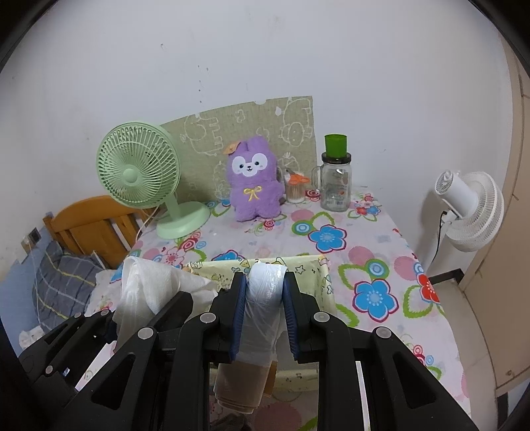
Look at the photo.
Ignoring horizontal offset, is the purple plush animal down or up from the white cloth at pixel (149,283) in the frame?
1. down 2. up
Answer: 2
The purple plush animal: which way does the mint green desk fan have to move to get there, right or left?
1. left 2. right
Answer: 2
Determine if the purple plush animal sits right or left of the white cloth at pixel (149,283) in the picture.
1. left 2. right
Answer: 2
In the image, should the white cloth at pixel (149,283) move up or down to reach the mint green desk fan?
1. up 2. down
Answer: 1
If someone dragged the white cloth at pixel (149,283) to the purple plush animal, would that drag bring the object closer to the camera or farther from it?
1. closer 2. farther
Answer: 2
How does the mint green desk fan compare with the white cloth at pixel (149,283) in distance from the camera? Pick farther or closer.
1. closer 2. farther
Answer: 2
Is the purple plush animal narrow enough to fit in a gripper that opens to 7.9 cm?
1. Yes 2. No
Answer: 2
